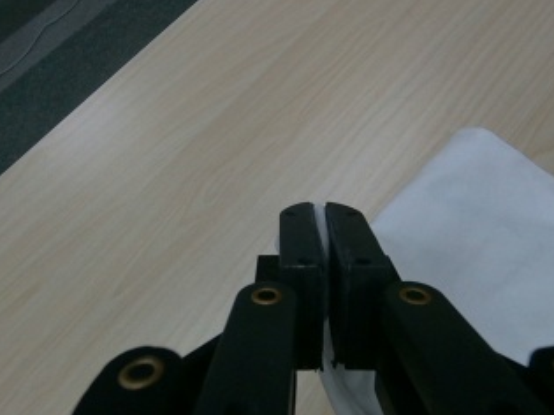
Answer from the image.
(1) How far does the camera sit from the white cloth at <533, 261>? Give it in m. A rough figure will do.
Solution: 0.23 meters
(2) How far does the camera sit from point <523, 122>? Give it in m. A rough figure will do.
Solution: 0.30 meters
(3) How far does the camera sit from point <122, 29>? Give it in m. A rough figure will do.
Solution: 1.31 meters
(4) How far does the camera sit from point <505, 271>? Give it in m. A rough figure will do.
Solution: 0.24 meters
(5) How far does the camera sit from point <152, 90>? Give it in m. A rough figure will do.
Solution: 0.36 meters
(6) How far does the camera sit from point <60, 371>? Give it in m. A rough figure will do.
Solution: 0.28 meters
